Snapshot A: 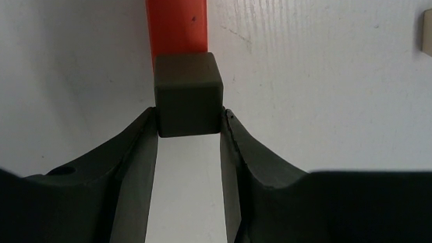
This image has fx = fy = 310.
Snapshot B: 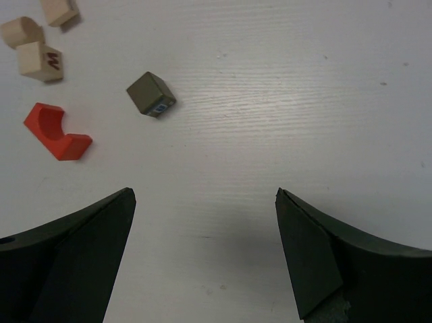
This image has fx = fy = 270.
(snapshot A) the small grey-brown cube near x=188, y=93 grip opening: 3 centimetres
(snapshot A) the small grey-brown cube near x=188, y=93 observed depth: 13 centimetres
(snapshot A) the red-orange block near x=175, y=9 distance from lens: 15 centimetres
